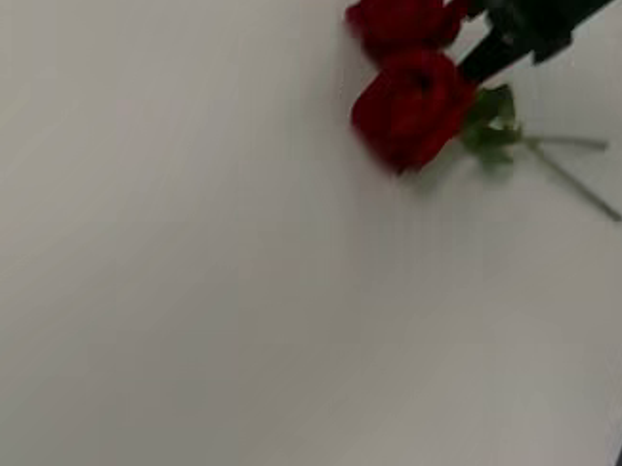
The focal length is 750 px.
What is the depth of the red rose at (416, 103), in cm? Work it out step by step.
Physical size ≈ 8.0 cm
Edge pixels: (372, 148), (454, 66)
Size in pixels = √((454 − 372)² + (148 − 66)²) = 116 px
Depth = focal length × physical size ÷ size in pixels = 750 × 8.0 ÷ 116 = 51.7 cm
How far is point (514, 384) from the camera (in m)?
0.54
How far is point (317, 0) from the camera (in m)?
0.62
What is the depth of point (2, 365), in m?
0.39
